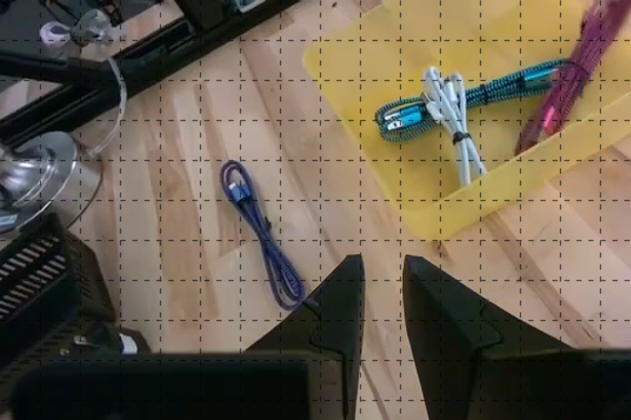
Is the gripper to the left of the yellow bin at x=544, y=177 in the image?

yes

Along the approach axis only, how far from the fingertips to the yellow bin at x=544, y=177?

15.7 centimeters

